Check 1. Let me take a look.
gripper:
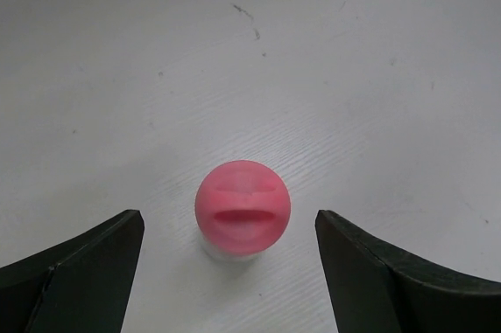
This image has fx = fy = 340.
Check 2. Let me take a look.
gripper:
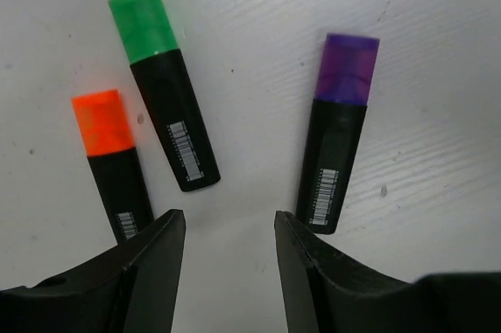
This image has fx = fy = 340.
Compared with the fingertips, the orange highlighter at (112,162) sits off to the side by 64 millimetres left.
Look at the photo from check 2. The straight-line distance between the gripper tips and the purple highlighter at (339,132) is 73 millimetres.
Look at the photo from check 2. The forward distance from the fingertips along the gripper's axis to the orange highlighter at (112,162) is 43 millimetres.
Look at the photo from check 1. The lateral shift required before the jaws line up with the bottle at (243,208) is 6 millimetres right.
